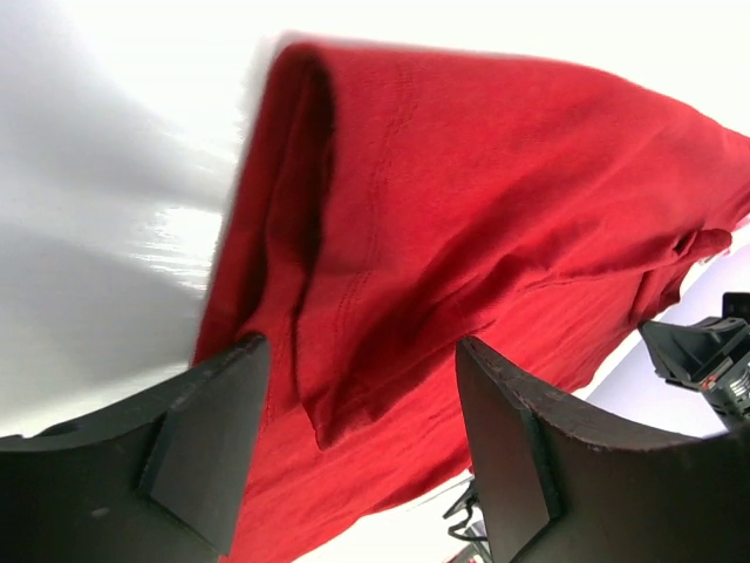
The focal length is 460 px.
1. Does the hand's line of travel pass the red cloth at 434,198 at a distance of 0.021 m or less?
No
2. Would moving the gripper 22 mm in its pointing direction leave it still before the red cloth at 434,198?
Yes
